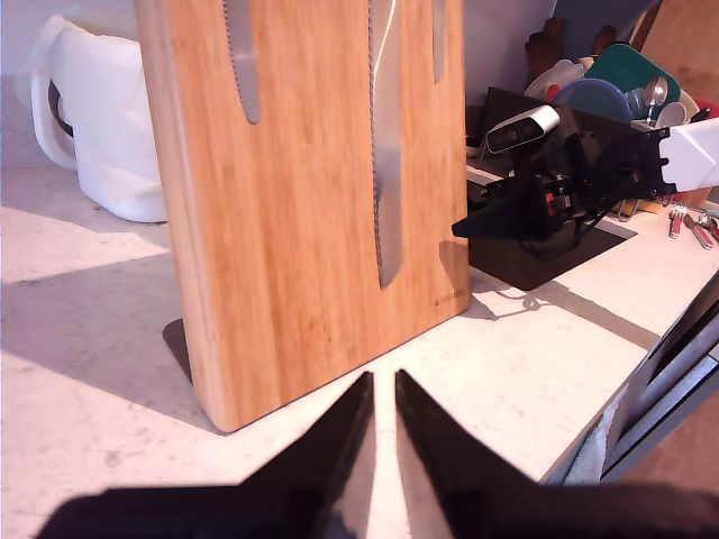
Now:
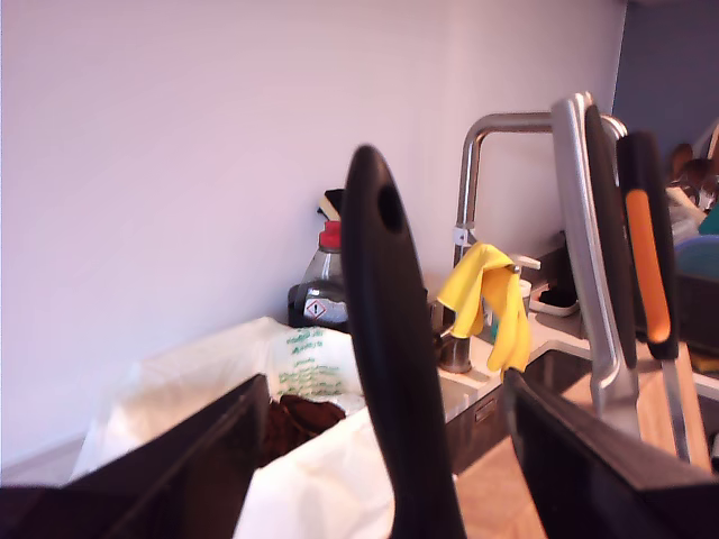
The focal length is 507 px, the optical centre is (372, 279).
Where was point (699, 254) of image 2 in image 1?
[580, 94]
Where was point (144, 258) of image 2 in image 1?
out of view
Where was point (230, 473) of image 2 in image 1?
on the gripper
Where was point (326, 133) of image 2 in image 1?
out of view
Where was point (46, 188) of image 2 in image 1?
out of view
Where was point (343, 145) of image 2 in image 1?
out of view
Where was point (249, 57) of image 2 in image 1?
out of view
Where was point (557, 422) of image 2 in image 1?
on the gripper
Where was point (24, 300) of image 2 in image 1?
out of view
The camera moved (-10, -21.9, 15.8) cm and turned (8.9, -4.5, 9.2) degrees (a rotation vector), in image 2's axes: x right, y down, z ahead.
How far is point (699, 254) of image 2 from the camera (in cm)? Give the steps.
Match in image 1: (580, 94)
Lens distortion: small
Without the rotation = (580, 94) rotated by (-8.9, 4.5, -9.2) degrees = (591, 141)
Shift in y = 141 - 254 = -113 px
Pixels from centre = 141 - 279 = -138 px
Depth = (focal length × move down - pixels from centre × move ahead) / shift = (507 × (-21.9) - (-138) × 15.8) / (-113) = (-11103.3 - (-2180.4)) / (-113) = -8922.9 / (-113) = 79.0 cm
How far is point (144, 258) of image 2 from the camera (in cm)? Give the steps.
Match in image 1: out of view, so can't triangulate
Depth ≈ 48.4 cm
